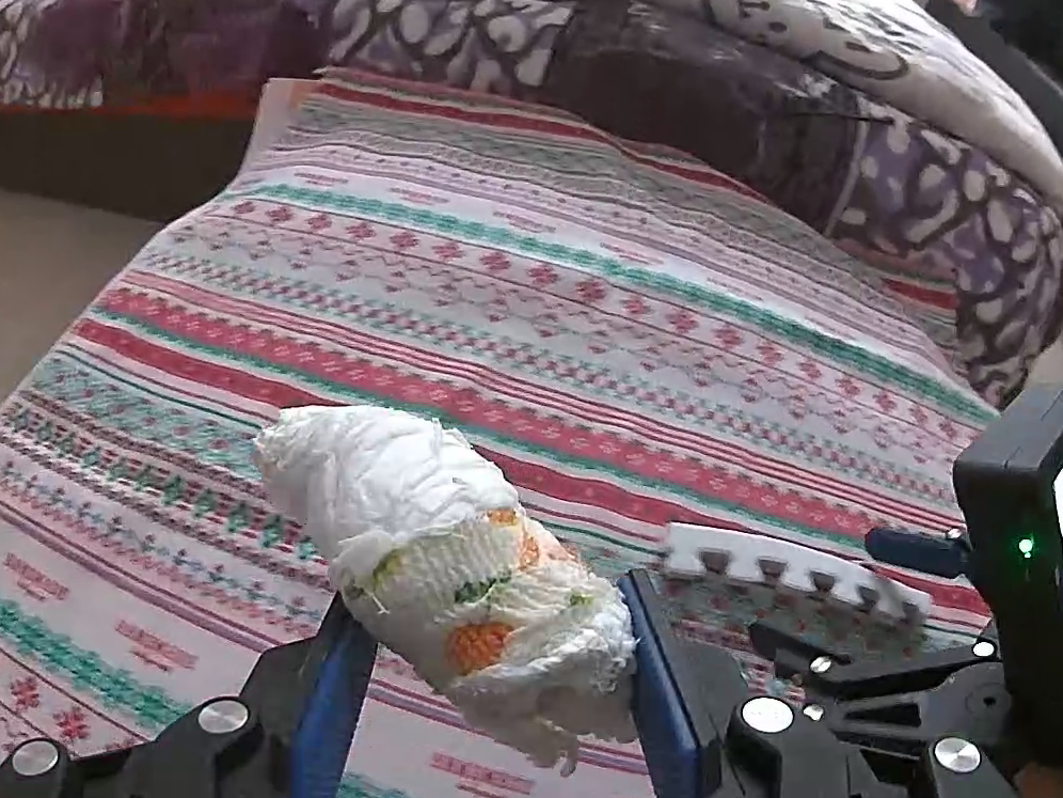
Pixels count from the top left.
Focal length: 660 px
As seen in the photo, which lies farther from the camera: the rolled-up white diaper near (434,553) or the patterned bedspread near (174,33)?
patterned bedspread
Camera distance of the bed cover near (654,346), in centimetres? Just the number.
36.1
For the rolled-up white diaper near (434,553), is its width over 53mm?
No.
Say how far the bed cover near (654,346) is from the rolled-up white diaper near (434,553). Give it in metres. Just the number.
0.287
